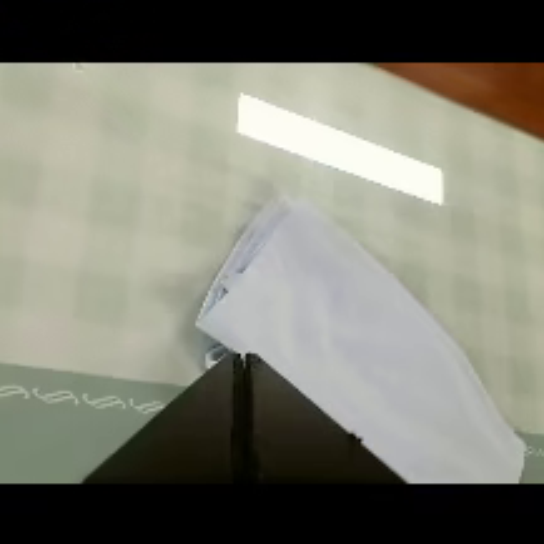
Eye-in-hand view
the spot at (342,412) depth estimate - 50.8 centimeters.
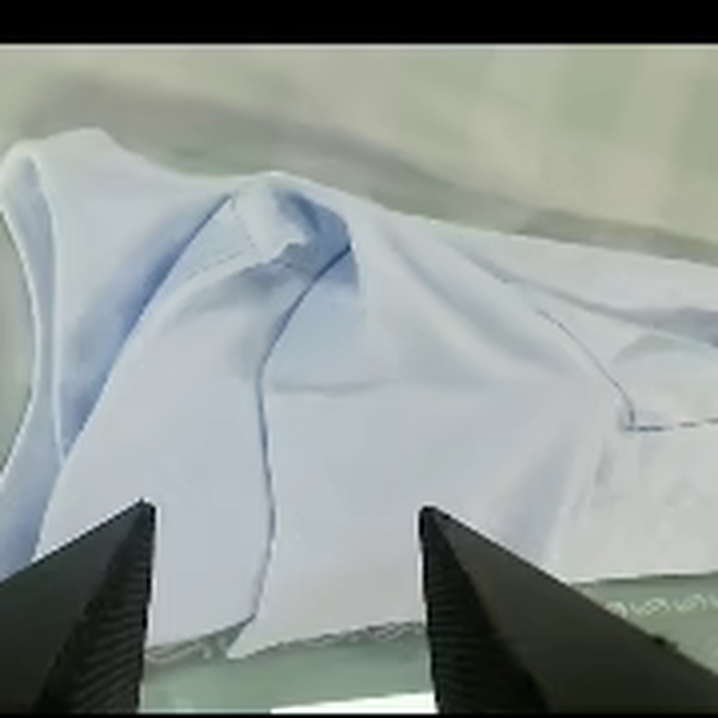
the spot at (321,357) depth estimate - 34.1 centimeters.
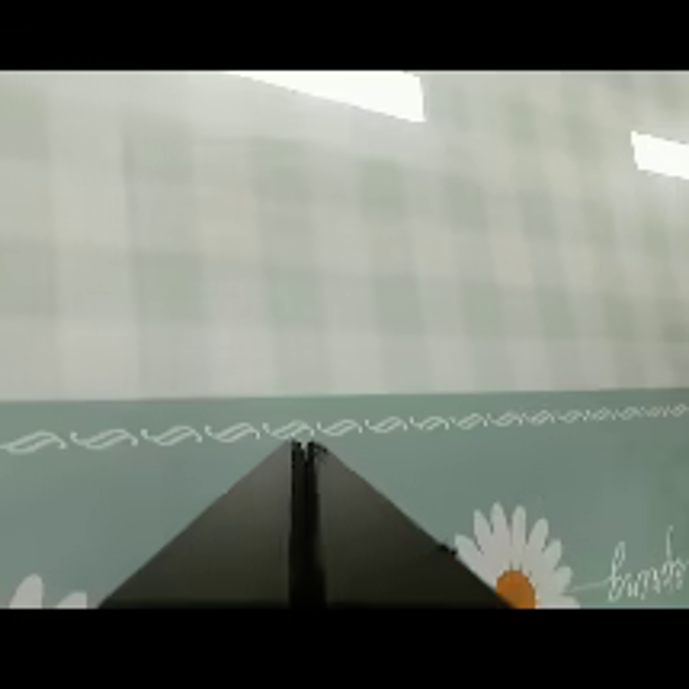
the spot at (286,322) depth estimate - 43.8 centimeters.
